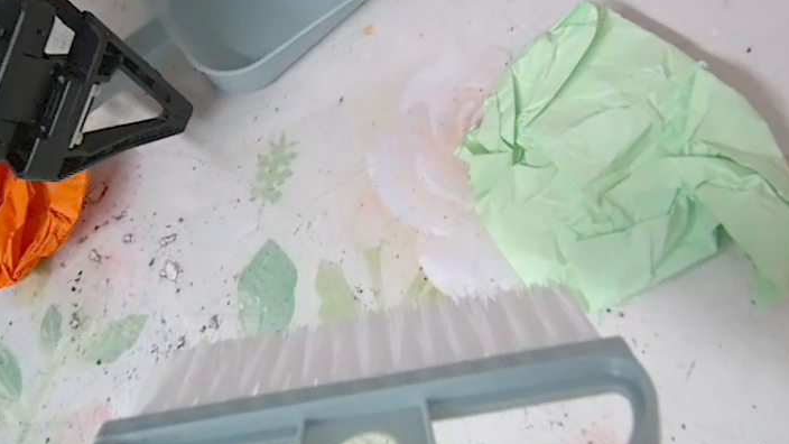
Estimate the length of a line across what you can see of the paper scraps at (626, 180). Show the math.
True span ≈ 13.3 cm
Edge pixels: (492, 95), (788, 283)
Span in pixels = √((788 − 492)² + (283 − 95)²) = 351 px
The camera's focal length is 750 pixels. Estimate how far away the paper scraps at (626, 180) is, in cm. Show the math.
Depth = focal length × true span / span in pixels = 750 × 13.3 / 351 = 28.4 cm
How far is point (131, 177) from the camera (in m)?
0.40
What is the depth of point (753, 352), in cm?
27.7
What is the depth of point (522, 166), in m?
0.32
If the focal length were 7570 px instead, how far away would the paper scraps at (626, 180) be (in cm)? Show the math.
Depth = focal length × true span / span in pixels = 7570 × 13.3 / 351 = 286.8 cm
